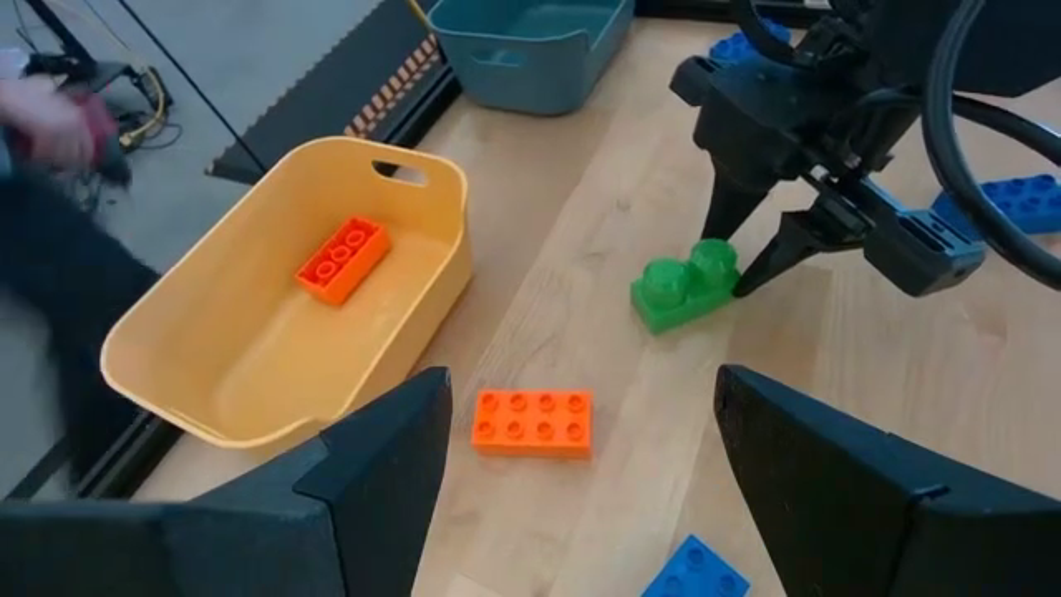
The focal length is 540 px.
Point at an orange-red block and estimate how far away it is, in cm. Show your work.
Location: (532, 422)
Opposite edges: (473, 424), (591, 424)
Span in pixels = 591 - 473 = 118 px
Physical span ~ 6.4 cm
Distance = focal length * physical span / span in pixels = 540 * 6.4 / 118 = 29.3 cm
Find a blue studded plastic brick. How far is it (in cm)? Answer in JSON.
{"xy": [693, 571], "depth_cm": 23.6}
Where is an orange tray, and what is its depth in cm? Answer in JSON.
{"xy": [249, 362], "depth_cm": 36.1}
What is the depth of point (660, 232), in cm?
37.9
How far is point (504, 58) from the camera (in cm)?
43.0
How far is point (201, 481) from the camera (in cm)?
31.8
